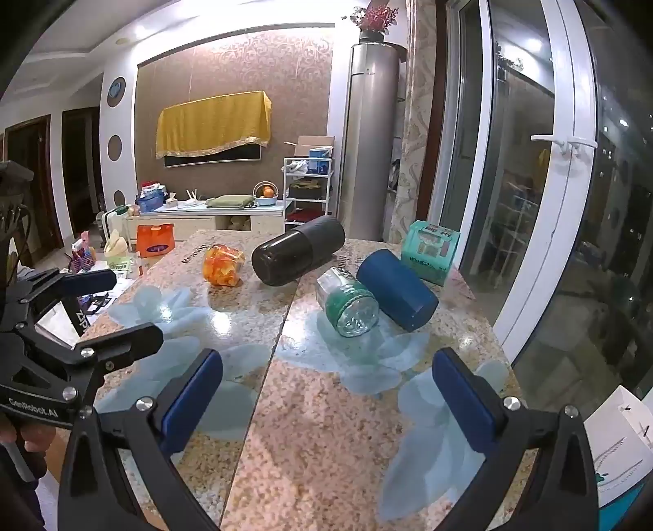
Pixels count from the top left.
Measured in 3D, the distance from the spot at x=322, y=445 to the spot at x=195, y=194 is 2.4 metres.
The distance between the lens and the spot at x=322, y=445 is 0.2 metres.
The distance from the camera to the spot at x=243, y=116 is 1.7 metres.
